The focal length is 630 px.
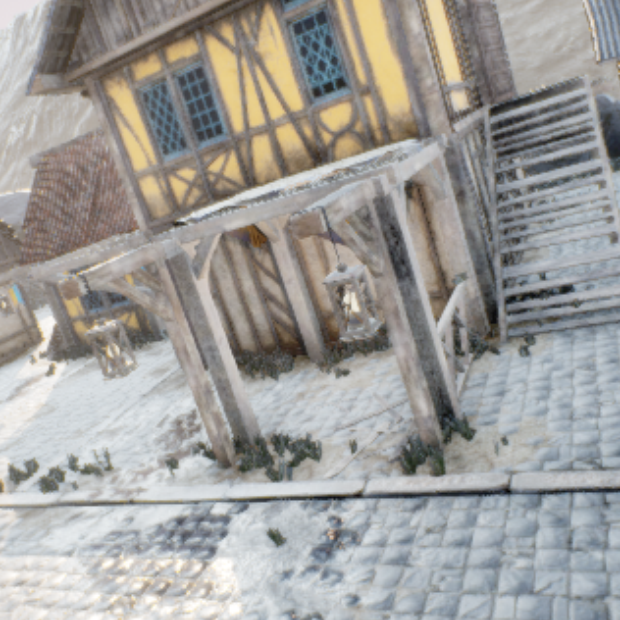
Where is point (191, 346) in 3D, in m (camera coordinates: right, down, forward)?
(-1.48, 0.44, 7.66)

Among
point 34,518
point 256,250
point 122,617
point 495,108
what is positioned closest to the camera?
point 122,617

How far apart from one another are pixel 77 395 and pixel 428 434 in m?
9.31

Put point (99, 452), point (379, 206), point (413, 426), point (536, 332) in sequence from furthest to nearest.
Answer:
point (99, 452) → point (536, 332) → point (413, 426) → point (379, 206)

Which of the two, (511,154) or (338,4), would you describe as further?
(511,154)

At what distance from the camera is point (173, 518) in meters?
7.19

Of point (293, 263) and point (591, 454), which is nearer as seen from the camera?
point (591, 454)

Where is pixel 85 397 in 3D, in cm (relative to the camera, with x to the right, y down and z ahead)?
(-485, 186, 1320)

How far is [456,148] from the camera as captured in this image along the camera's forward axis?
9.28 metres

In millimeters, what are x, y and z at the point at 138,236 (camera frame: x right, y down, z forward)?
(-3297, -1413, 11702)

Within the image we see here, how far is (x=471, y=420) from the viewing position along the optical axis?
733 centimetres

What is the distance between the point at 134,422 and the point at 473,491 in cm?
658

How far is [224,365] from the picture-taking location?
8142mm

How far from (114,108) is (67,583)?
7979 mm

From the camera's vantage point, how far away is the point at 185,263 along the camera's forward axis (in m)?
7.81

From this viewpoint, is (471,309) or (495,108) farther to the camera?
(495,108)

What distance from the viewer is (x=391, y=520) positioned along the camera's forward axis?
19.6 feet

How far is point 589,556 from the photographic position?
16.0 feet

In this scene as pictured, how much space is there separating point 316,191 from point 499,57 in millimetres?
9123

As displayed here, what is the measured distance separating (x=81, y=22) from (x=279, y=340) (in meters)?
6.52

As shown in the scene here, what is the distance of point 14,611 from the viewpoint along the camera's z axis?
635 cm

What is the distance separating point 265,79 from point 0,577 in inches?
308

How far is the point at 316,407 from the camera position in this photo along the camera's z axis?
8.96 m
